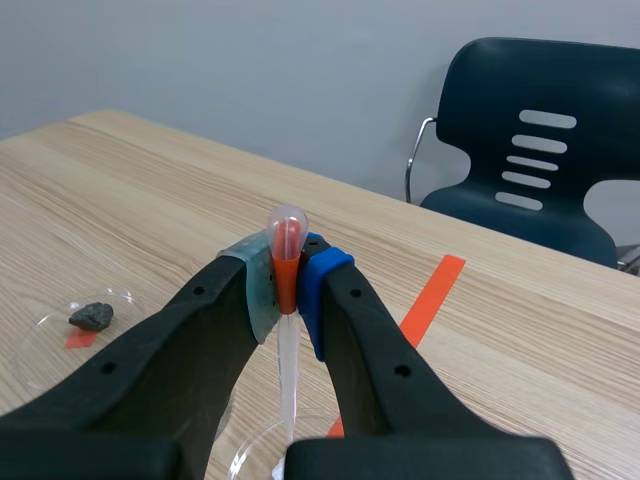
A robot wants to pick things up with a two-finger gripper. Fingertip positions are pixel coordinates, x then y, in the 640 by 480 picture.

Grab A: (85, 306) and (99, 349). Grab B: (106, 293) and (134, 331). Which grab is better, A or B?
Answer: A

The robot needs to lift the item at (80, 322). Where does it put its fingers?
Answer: [[59, 332], [125, 318]]

